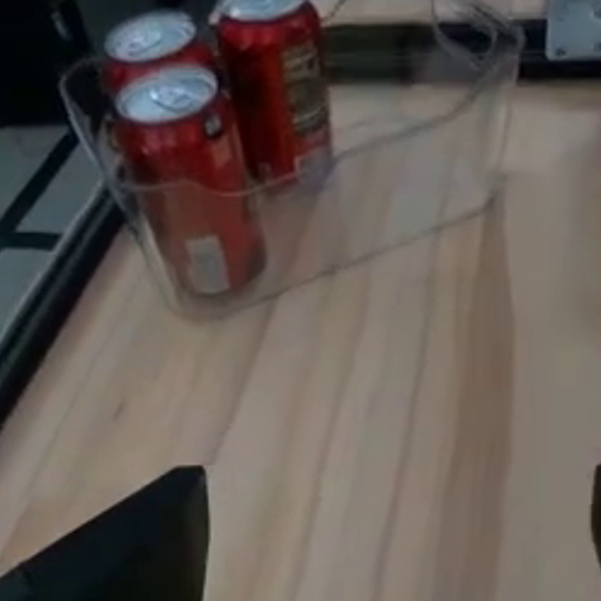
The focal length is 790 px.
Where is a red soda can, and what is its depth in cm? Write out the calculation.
Location: (156, 42)
Endpoints: (105, 59), (199, 36)
Span in the image = sqrt((199 - 105)^2 + (59 - 36)^2) = 97 px
Physical span ≈ 5.6 cm
Distance from the camera = focal length * physical span / span in the image = 790 * 5.6 / 97 = 45.6 cm
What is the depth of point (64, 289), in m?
0.497
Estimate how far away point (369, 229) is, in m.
0.483
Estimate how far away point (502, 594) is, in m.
0.337
